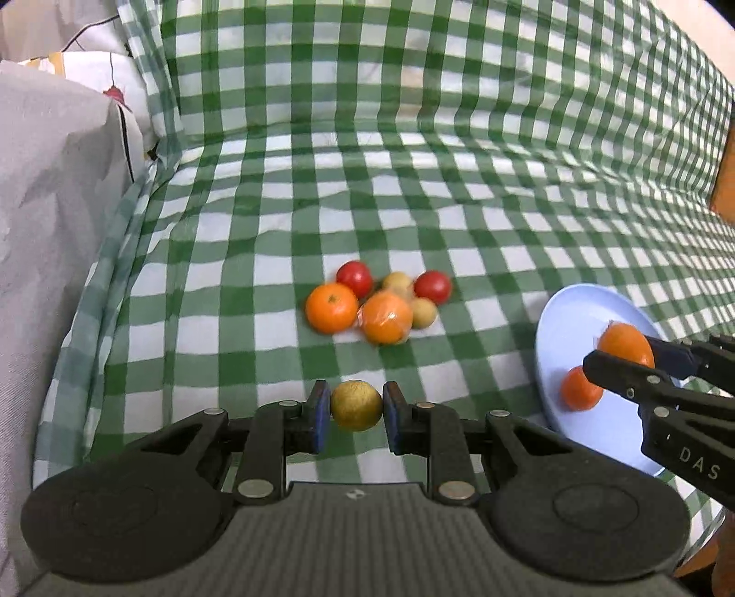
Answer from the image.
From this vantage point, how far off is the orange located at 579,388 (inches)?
8.7 in

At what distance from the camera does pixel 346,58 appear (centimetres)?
36.8 cm

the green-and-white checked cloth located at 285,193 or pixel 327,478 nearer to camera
pixel 327,478

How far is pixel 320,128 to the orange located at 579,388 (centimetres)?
44.0 cm

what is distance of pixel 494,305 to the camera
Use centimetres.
29.8 cm

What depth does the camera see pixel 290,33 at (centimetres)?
32.6 cm

